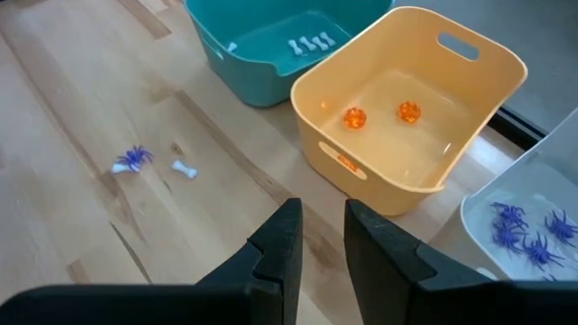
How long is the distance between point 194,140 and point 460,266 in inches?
12.05

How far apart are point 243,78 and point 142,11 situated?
241mm

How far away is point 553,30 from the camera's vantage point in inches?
72.89

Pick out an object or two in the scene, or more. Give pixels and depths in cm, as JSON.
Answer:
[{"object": "spider", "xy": [131, 158], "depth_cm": 32.4}, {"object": "teal bin", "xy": [242, 26], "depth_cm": 41.2}, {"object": "bone", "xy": [184, 169], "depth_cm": 31.9}, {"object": "grey bin", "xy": [484, 216], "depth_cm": 29.4}, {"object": "orange bin", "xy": [412, 158], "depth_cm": 32.7}]

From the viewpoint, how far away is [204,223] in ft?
0.951

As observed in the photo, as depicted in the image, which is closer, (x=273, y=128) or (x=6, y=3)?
(x=273, y=128)

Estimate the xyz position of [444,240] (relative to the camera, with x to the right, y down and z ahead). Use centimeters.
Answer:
(11.6, 5.8, 24.2)

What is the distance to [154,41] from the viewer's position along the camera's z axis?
0.421m

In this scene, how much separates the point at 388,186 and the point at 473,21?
6.966 feet

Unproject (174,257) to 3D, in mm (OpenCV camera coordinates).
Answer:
(-94, 78, 273)

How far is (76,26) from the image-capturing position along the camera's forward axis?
434mm

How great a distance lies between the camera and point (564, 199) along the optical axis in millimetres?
304

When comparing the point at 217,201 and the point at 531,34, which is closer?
the point at 217,201

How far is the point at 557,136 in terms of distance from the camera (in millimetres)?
294

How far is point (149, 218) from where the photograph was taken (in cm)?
29.1

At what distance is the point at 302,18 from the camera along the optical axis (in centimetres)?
44.5

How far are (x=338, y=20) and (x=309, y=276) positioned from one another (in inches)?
13.07

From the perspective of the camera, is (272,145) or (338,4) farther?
(338,4)
